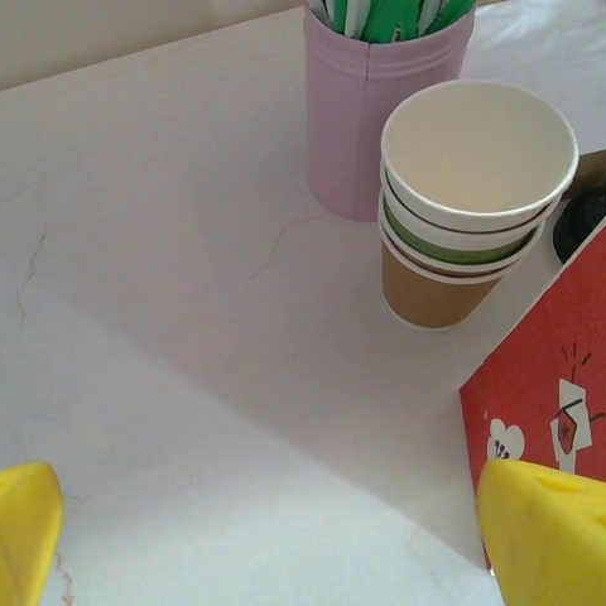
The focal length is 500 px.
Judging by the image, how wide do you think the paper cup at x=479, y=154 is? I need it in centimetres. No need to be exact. about 9 centimetres
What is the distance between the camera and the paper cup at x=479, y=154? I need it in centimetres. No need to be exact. about 28 centimetres
